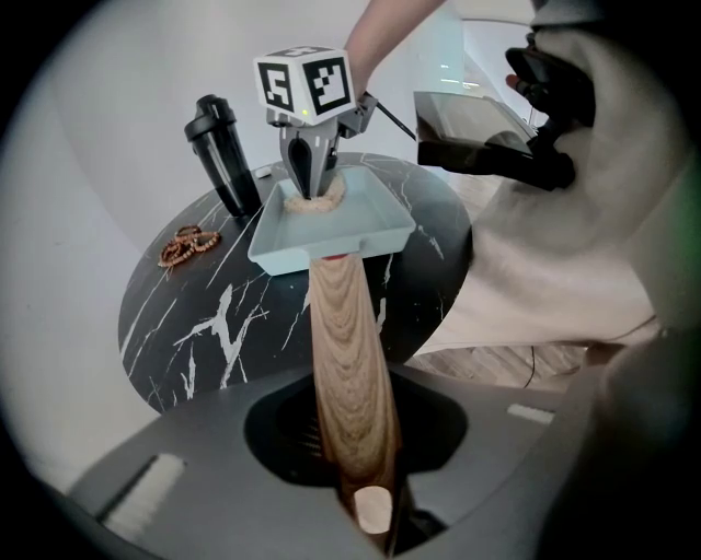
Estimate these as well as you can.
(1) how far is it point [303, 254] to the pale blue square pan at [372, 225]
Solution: 10.1 centimetres
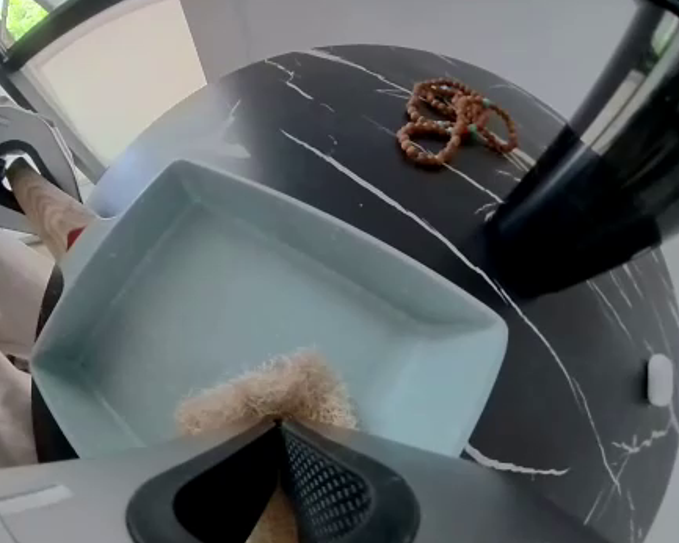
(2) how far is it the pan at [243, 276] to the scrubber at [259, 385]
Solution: 6.1 centimetres
